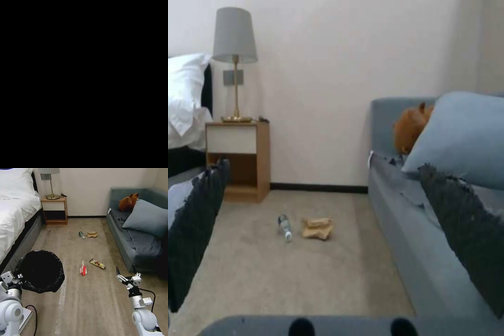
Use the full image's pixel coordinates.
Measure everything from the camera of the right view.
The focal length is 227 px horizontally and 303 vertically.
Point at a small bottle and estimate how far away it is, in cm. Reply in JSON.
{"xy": [284, 226], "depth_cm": 119.3}
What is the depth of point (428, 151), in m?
0.777
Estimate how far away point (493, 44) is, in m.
1.505
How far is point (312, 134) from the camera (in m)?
1.877
